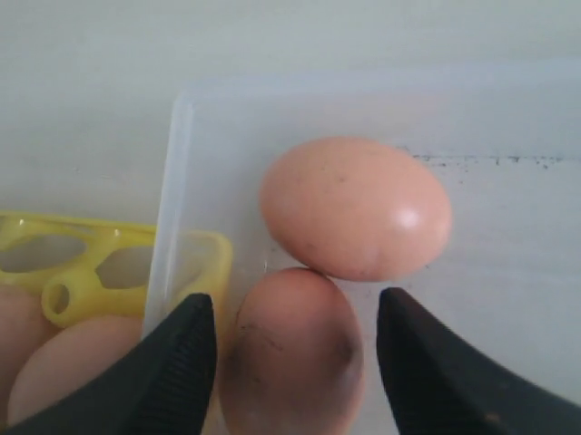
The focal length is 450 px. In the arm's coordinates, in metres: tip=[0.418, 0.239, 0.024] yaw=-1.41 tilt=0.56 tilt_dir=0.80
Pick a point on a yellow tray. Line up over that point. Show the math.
Yellow tray: pixel (108, 228)
Spot straight below the gripper: (294, 324)
Error right in the image ~ -0.075 m
Error up in the image ~ 0.024 m
Image right, in the arm's axes = (cos(yaw), sin(yaw)) = (cos(-1.41), sin(-1.41)) = (0.160, -0.987)
Image up, in the arm's axes = (-sin(yaw), cos(yaw)) = (0.987, 0.160)
Move = error right * image right + error up * image up = -0.075 * (0.160, -0.987) + 0.024 * (0.987, 0.160) = (0.012, 0.078) m
New position = tip + move = (0.418, 0.239) + (0.012, 0.078) = (0.430, 0.317) m
Length of the move = sqrt(0.012**2 + 0.078**2) = 0.079 m
Lined up before the move (within 0.02 m)? 0.079 >= 0.02, so no
